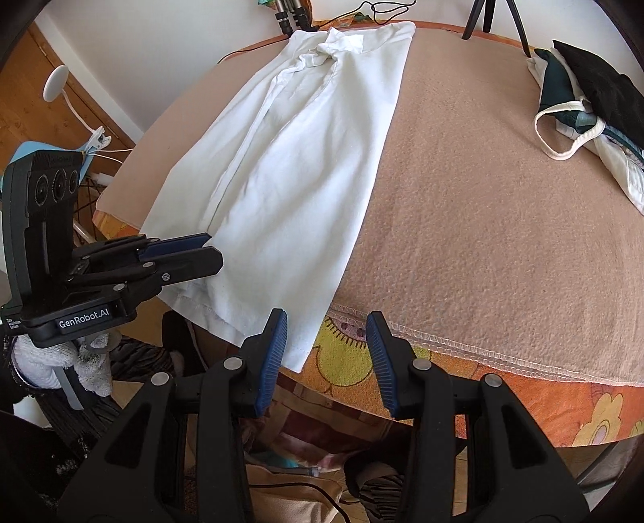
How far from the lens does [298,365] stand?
126 mm

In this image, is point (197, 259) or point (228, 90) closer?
point (197, 259)

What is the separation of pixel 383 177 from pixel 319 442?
493mm

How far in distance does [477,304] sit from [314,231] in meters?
0.11

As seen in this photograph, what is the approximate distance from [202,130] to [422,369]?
35.7cm

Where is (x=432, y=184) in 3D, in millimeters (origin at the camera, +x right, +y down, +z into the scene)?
(73, -47, 151)

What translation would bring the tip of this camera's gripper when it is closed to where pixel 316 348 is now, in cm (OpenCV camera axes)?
(-0.5, 1.5, 0.2)

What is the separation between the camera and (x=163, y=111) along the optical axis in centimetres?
97.3

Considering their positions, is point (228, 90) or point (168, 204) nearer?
point (168, 204)

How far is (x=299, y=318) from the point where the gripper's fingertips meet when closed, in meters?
0.02

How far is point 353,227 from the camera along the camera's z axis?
0.15 metres

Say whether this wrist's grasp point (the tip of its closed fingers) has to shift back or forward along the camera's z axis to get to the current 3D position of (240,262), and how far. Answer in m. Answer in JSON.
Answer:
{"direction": "forward", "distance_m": 0.034}

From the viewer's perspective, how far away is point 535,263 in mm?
111

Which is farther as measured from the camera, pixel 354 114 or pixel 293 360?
pixel 354 114

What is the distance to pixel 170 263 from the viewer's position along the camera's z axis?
0.13m

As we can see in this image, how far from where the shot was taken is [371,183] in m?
0.16

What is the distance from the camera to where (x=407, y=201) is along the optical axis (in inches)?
5.93

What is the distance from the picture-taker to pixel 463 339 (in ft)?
0.36

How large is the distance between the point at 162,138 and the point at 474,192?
0.48m

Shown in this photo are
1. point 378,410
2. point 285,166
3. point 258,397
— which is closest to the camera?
point 258,397

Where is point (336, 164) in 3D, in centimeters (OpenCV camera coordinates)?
(0.9, -6.5, 17.1)

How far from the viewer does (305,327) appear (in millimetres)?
133

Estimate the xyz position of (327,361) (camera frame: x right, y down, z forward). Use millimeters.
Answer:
(2, 58, 126)

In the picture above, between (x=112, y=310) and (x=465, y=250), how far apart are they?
193 mm

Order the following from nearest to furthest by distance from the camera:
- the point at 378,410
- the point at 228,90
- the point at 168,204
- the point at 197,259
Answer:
the point at 378,410 < the point at 197,259 < the point at 168,204 < the point at 228,90

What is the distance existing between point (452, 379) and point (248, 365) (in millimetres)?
70

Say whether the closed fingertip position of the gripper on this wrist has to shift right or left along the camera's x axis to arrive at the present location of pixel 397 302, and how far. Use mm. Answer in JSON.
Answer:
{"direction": "right", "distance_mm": 39}
